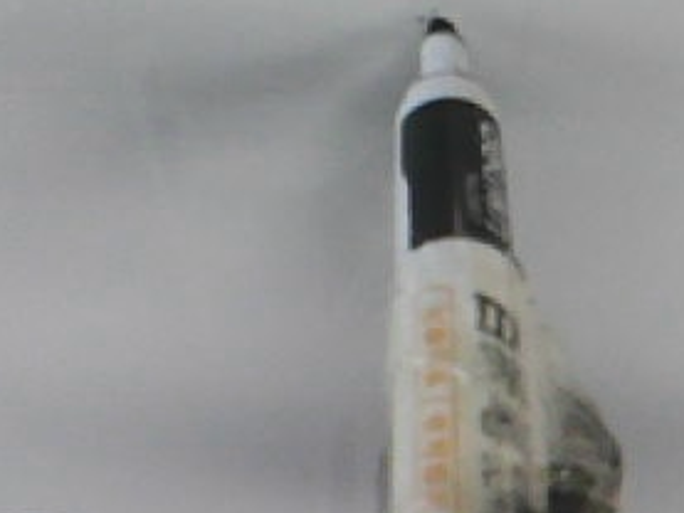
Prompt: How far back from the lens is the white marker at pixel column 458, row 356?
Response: 122 millimetres

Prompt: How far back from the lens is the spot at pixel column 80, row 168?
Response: 234 millimetres

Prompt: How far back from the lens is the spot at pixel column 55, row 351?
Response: 280 millimetres

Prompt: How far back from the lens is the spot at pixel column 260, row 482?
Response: 306 millimetres

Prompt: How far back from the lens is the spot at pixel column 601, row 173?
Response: 210 millimetres

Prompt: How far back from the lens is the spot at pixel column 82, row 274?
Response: 257 millimetres

